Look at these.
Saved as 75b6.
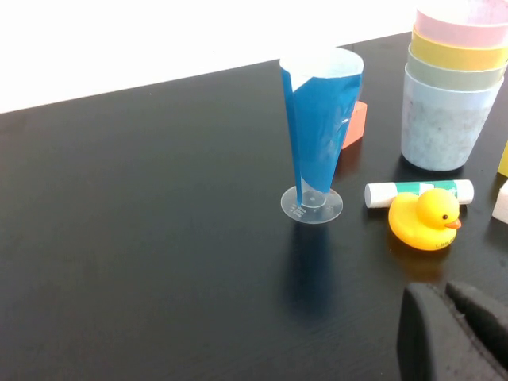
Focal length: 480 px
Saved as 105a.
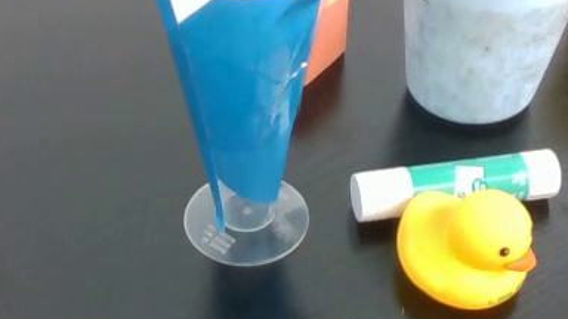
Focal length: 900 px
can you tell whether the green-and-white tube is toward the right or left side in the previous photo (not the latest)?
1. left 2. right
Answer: 2
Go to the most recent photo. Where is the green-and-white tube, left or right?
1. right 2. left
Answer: 1
